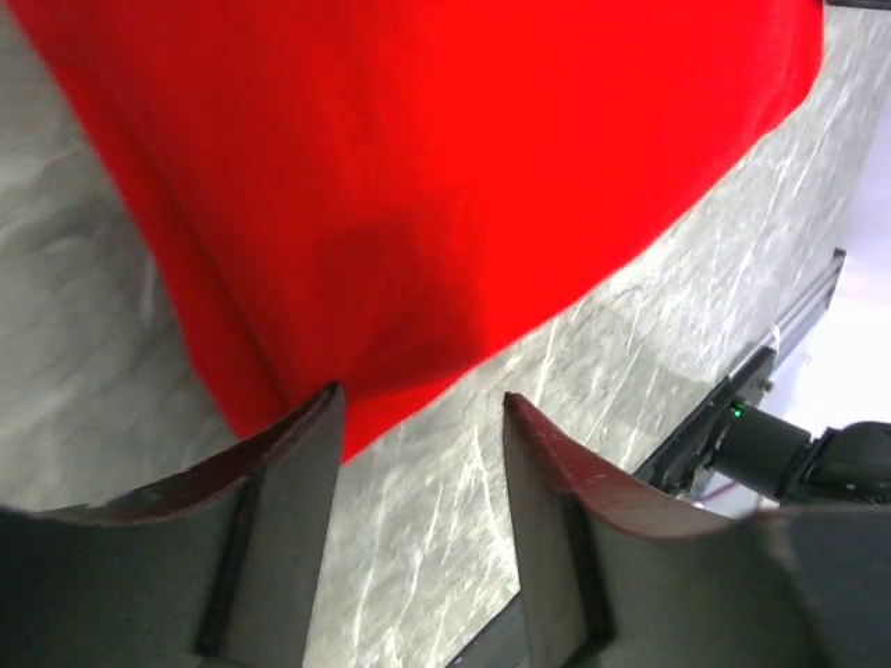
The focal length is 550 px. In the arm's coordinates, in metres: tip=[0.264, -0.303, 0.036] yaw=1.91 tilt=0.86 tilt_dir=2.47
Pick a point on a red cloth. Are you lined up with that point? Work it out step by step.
Red cloth: at (372, 188)
Where the gripper would land, going straight down: (392, 384)
Offset right in the picture ≈ -0.003 m
Offset up in the picture ≈ 0.056 m
Picture right, in the arm's axes = (cos(yaw), sin(yaw)) = (cos(1.91), sin(1.91)) = (-0.333, 0.943)
Picture up, in the arm's axes = (-sin(yaw), cos(yaw)) = (-0.943, -0.333)
Move = offset right × picture right + offset up × picture up = -0.003 × (-0.333, 0.943) + 0.056 × (-0.943, -0.333) = (-0.052, -0.021) m
Goal = tip + move = (0.264, -0.303) + (-0.052, -0.021) = (0.212, -0.324) m
Distance to move = √((-0.052)² + (-0.021)²) = 0.056 m
Lined up (within 0.02 m)? 0.056 ≥ 0.02, so no
